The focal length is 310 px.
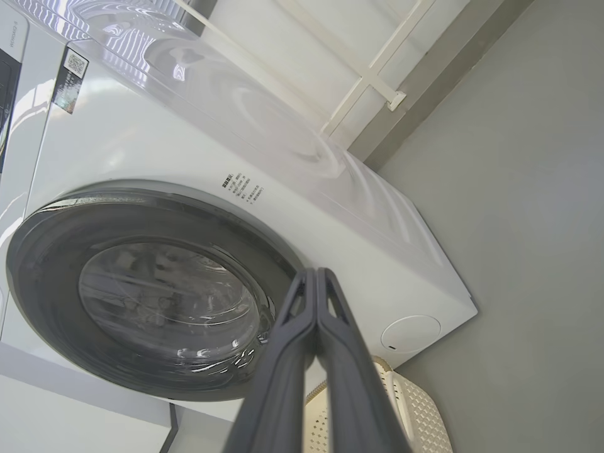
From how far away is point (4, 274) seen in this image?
0.45 m

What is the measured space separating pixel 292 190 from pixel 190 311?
0.32 m

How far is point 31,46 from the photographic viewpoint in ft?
0.96

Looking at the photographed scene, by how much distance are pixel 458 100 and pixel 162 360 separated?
1.00 metres

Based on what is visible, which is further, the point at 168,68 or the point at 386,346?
the point at 386,346

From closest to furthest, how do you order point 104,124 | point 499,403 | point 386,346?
point 104,124 → point 499,403 → point 386,346

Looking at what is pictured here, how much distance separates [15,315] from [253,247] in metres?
0.45

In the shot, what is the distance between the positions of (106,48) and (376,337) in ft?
1.85

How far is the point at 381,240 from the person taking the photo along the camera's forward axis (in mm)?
436

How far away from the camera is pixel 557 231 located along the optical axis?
1.546ft

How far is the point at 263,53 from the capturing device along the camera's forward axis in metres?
1.01

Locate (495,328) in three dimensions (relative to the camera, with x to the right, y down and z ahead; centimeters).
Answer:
(31.1, 16.3, 48.5)

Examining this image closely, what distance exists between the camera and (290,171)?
1.299ft

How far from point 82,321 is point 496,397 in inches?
25.64

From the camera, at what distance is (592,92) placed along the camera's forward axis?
1.726 ft

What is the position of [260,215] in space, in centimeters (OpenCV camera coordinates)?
(-5.3, -1.4, 39.8)

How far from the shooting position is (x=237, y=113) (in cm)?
40.8

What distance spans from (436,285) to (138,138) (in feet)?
1.50

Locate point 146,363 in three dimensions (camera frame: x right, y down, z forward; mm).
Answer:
(-286, 254, 568)

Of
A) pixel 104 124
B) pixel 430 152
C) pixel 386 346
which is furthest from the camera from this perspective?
pixel 430 152

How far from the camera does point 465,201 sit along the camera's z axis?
0.68 m

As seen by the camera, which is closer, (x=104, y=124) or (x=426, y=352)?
(x=104, y=124)

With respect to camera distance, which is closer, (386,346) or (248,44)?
(386,346)
